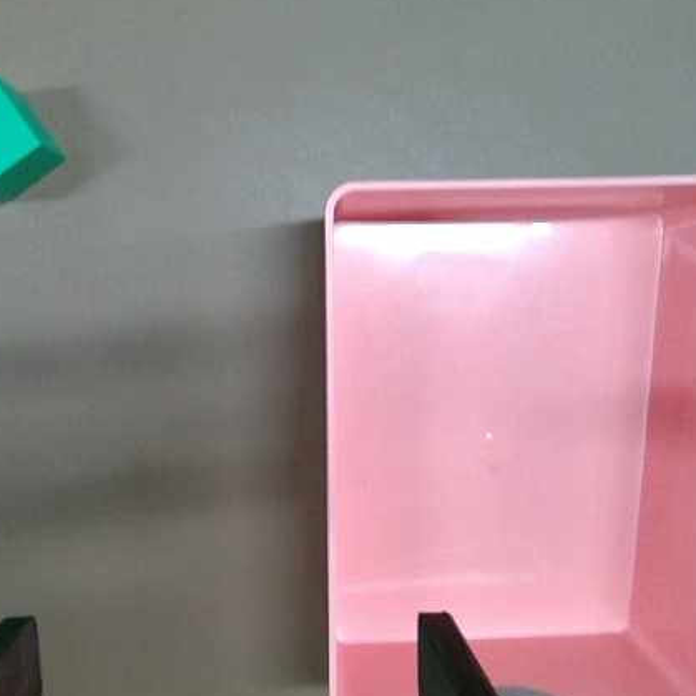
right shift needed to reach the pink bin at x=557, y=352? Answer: Yes.
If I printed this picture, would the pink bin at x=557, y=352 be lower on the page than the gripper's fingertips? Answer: No.
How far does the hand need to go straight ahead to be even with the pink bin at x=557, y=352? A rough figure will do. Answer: Approx. 11 inches.
